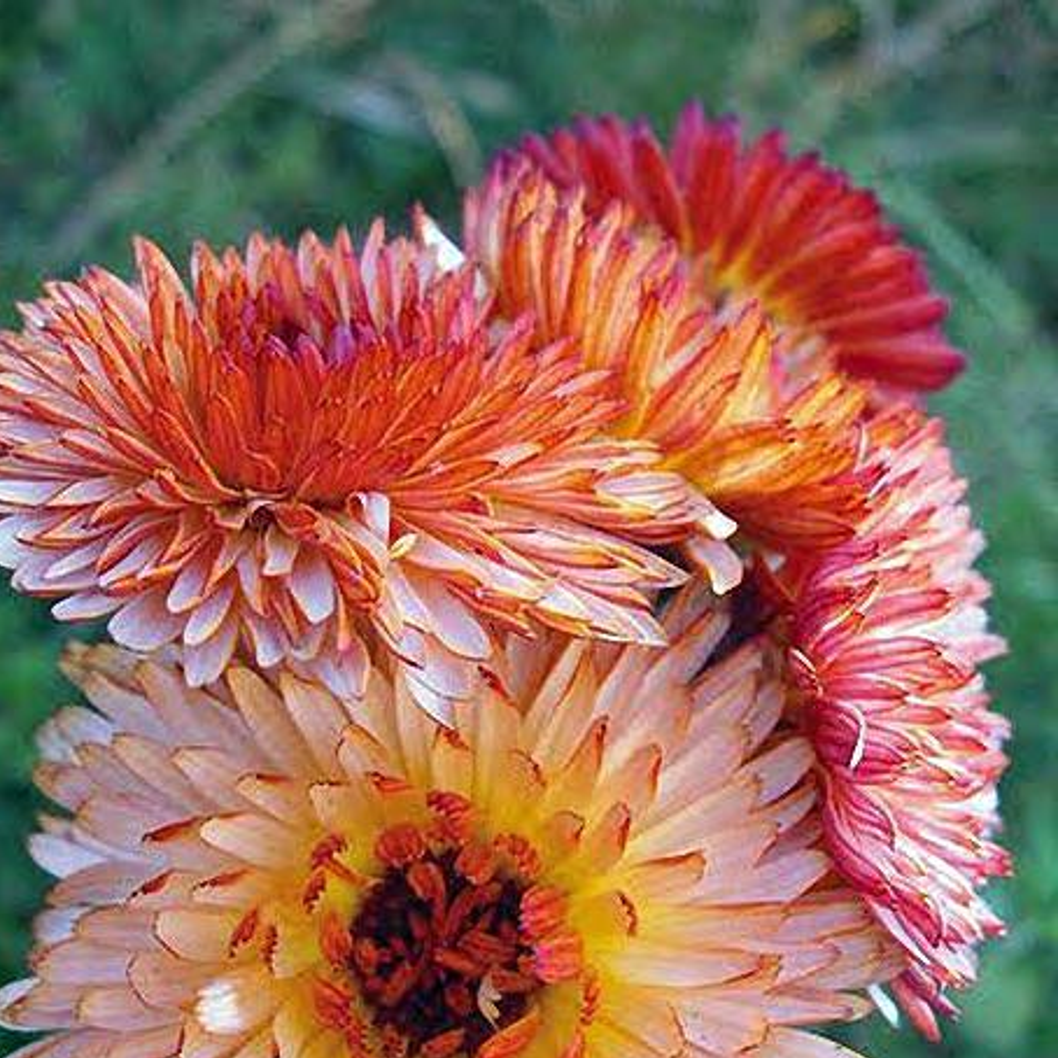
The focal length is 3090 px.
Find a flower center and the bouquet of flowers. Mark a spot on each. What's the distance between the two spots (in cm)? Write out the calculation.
Flower center: pixel (441, 954), depth ~ 24.0 cm
Bouquet of flowers: pixel (488, 751), depth ~ 23.0 cm
Offset in the image plane ~ 1.6 cm
Depth offset = 24.0 - 23.0 = 1.0 cm
Total distance = sqrt(offset in the image plane**2 + depth offset**2) = sqrt(1.6**2 + 1.0**2) = 1.9 cm
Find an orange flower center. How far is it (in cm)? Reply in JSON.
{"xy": [441, 942], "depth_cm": 24.1}
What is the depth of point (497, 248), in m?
0.243
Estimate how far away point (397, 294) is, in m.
0.229
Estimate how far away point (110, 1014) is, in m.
0.231
